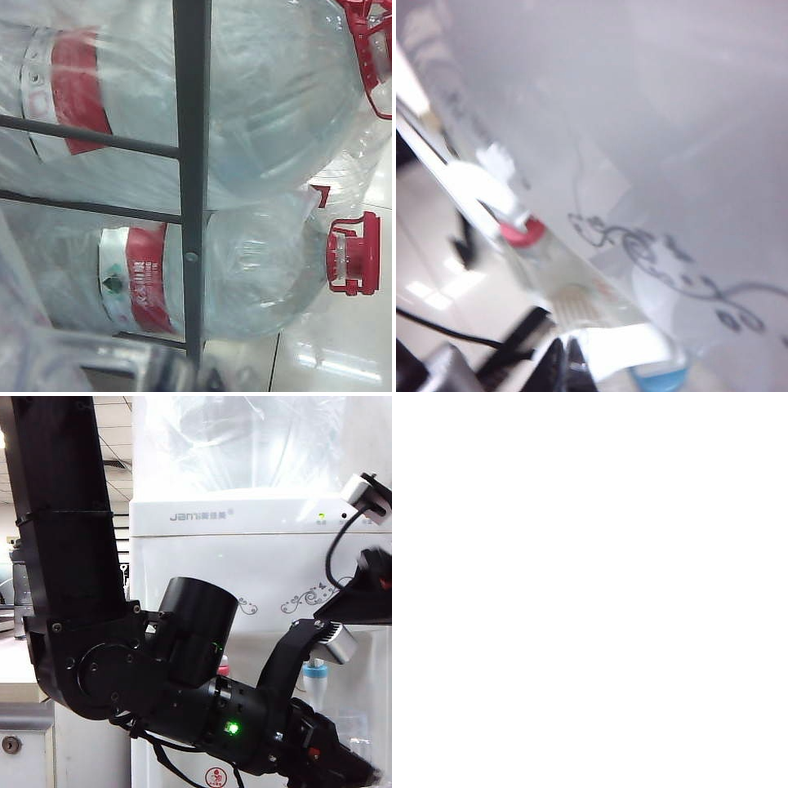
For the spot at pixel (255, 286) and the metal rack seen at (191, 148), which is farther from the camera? spot at pixel (255, 286)
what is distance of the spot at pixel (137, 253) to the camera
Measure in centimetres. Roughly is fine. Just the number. 64
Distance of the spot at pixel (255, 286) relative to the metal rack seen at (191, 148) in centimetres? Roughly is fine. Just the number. 30
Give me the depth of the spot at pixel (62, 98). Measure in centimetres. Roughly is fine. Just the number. 45
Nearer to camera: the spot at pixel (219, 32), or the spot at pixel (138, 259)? spot at pixel (219, 32)
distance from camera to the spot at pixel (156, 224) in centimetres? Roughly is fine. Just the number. 65
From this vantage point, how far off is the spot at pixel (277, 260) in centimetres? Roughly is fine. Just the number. 60
